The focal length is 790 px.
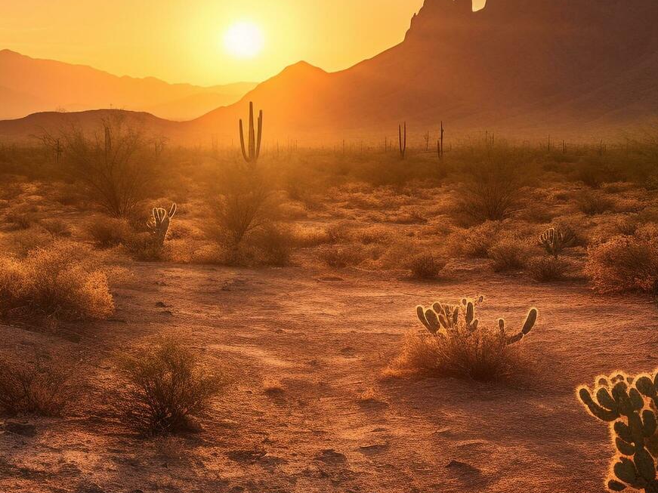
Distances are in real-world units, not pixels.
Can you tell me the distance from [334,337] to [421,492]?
5.53m

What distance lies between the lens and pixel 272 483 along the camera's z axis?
612cm

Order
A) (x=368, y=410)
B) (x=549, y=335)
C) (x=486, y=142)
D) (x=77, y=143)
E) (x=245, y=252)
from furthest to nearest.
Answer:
1. (x=486, y=142)
2. (x=77, y=143)
3. (x=245, y=252)
4. (x=549, y=335)
5. (x=368, y=410)

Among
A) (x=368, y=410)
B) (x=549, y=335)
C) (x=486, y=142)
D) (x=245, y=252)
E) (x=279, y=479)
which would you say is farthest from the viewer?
(x=486, y=142)

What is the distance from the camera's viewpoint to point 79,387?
7906 mm

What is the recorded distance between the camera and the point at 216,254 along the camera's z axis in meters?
18.2

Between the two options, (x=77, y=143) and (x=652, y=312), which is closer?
(x=652, y=312)

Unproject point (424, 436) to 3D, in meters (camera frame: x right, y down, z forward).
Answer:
(0.84, 1.69, 7.28)

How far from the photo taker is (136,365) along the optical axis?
714 centimetres

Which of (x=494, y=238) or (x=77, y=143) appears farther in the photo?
(x=77, y=143)

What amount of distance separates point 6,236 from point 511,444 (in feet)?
44.5

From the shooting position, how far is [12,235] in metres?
16.9

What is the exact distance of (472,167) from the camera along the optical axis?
2794 cm

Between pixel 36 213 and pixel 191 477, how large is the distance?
23165 mm

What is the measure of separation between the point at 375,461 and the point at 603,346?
4891mm

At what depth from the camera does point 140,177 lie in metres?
25.3

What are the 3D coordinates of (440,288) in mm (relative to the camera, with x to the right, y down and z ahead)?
(2122, 802, 15589)

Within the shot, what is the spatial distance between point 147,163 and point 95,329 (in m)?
15.9

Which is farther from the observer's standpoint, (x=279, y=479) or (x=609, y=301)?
(x=609, y=301)

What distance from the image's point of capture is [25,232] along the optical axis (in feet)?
53.8

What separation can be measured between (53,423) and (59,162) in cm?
2350

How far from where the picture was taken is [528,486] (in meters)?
5.90

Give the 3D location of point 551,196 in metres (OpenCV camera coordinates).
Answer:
(9.14, -2.10, 33.81)
